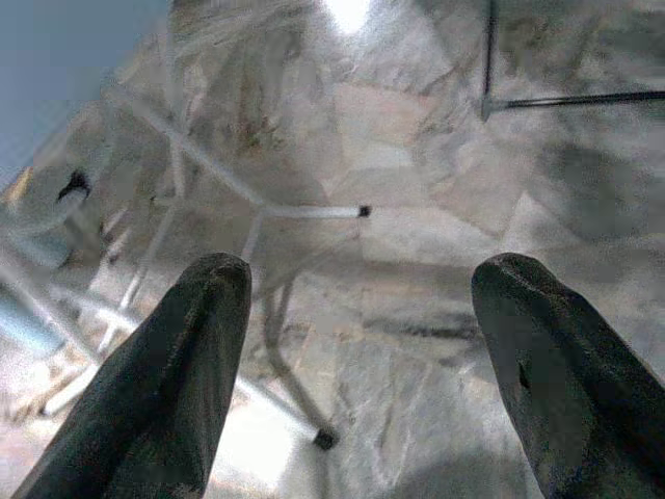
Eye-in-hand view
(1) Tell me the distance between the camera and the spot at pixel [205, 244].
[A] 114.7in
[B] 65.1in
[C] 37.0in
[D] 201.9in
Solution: [C]
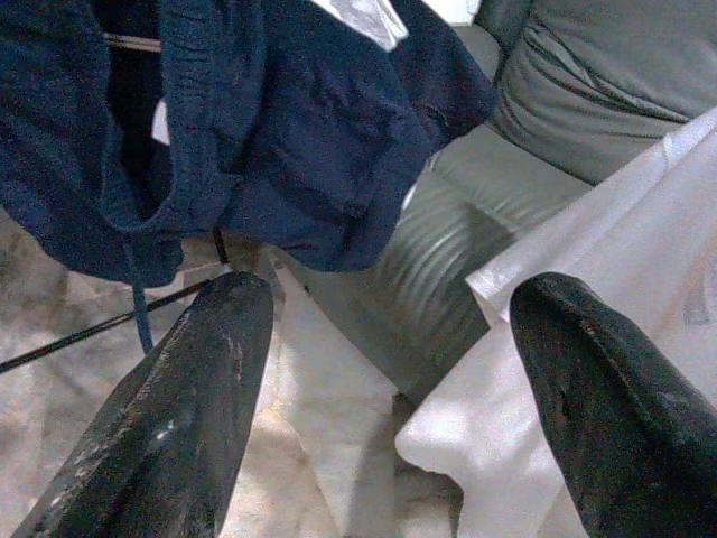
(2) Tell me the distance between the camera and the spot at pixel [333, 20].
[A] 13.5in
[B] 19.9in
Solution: [A]
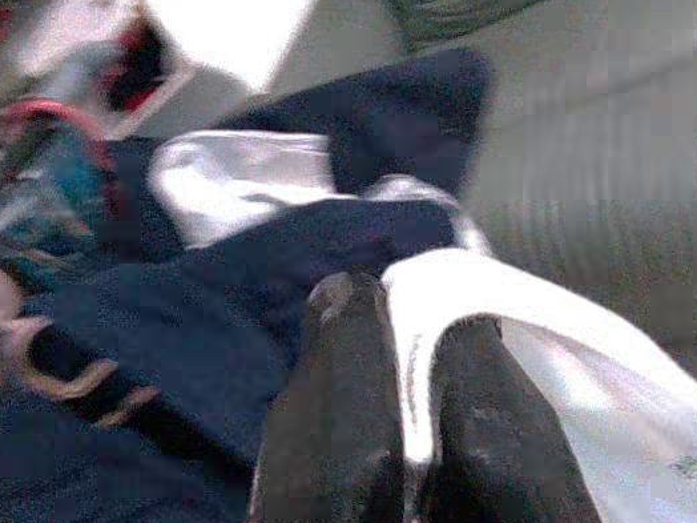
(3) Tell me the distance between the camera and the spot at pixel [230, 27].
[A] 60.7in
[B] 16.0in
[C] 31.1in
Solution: [C]
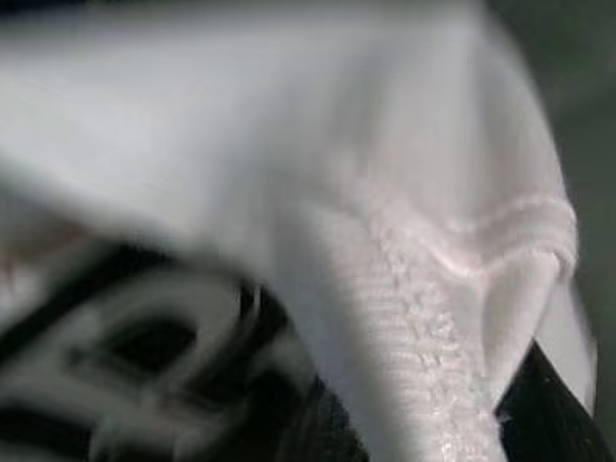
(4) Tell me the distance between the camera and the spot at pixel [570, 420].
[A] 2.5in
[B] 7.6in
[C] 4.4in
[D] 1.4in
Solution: [A]
